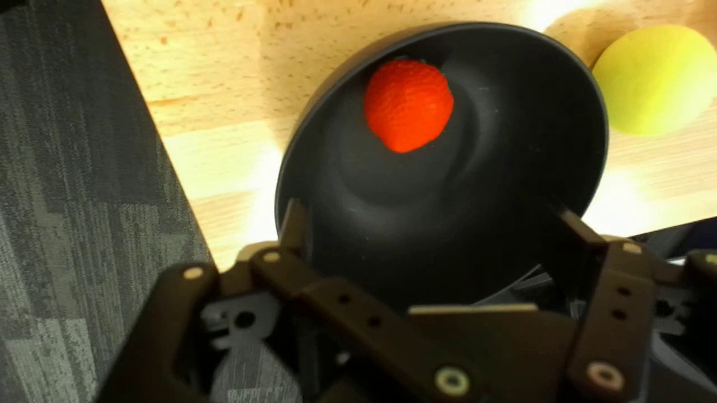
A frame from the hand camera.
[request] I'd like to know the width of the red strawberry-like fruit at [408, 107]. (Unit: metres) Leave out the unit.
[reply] 0.043
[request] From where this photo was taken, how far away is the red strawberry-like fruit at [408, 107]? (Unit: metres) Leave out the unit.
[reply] 0.195
